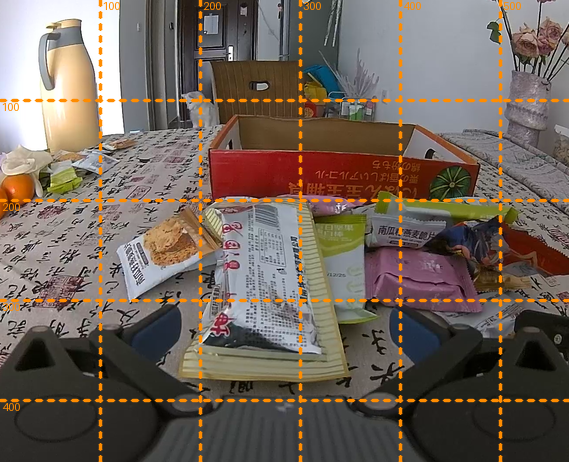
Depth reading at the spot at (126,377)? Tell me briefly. The spot at (126,377) sits about 65 mm away.
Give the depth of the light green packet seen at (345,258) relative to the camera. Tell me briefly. Approximately 256 mm.
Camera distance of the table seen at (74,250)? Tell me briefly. That's 287 mm.
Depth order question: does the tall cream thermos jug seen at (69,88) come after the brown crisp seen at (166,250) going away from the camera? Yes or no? Yes
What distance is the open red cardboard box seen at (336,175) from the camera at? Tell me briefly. Estimated at 355 mm.
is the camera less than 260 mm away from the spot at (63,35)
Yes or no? No
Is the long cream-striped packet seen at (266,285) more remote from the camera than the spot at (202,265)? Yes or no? No
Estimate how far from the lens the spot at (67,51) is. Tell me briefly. That's 509 mm.
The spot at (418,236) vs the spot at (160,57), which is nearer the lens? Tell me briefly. It's the spot at (418,236).
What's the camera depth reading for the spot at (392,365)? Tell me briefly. The spot at (392,365) sits about 190 mm away.
